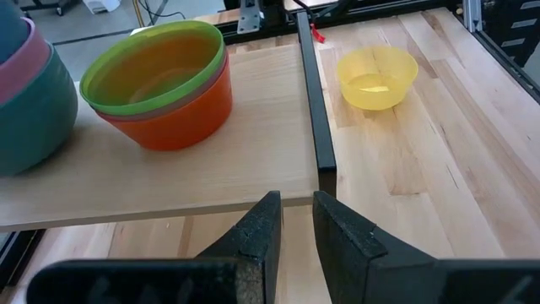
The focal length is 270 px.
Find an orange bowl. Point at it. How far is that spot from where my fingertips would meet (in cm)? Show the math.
Where the fingertips would meet: pixel (297, 202), depth ≈ 11.0 cm
Orange bowl: pixel (175, 130), depth ≈ 20.8 cm
Ahead = object depth - fingertip depth = 20.8 - 11.0 = 9.8 cm
Right of the fingertips ≈ -8.4 cm
Down from the fingertips ≈ -3.8 cm
Distance = √(ahead² + right² + down²) = √(9.8² + (-8.4)² + (-3.8)²) = 13.5 cm
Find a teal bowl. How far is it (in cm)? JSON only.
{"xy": [38, 114], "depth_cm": 21.5}
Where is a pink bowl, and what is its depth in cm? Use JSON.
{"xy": [23, 66], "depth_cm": 19.7}
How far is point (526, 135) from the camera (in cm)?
34.7
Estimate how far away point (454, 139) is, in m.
0.364
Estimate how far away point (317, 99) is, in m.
0.191
